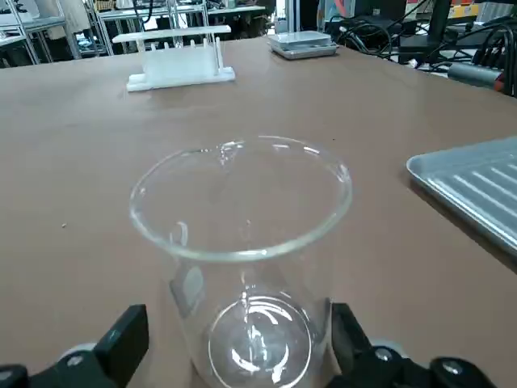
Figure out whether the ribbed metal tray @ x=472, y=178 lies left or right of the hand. Should be right.
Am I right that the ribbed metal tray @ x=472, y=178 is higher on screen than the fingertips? Yes.
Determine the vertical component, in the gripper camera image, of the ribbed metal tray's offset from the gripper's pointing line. Go 5.5 centimeters up.
